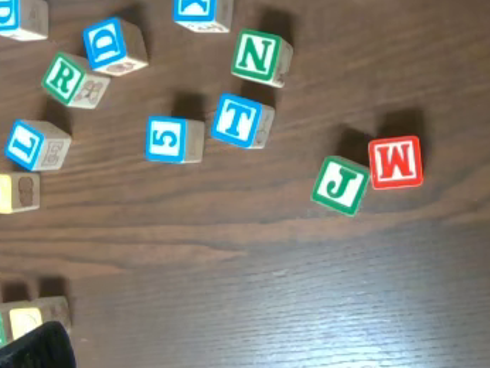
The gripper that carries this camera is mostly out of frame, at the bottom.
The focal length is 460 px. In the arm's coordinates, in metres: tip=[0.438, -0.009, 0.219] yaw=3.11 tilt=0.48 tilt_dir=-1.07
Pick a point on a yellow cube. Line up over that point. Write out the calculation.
Yellow cube: pixel (10, 190)
Where the gripper would land: (377, 226)
Offset right in the picture: about -0.280 m
Offset up in the picture: about 0.021 m
Picture right, in the arm's axes = (cos(yaw), sin(yaw)) = (cos(3.11), sin(3.11)) = (-1.000, 0.032)
Picture up, in the arm's axes = (-sin(yaw), cos(yaw)) = (-0.032, -1.000)
Move = offset right * picture right + offset up * picture up = -0.280 * (-1.000, 0.032) + 0.021 * (-0.032, -1.000) = (0.279, -0.030) m
New position = tip + move = (0.438, -0.009) + (0.279, -0.030) = (0.717, -0.039) m
Distance to move = sqrt(0.279^2 + (-0.030)^2) = 0.281 m
Already lined up (within 0.02 m)? 0.281 >= 0.02, so no
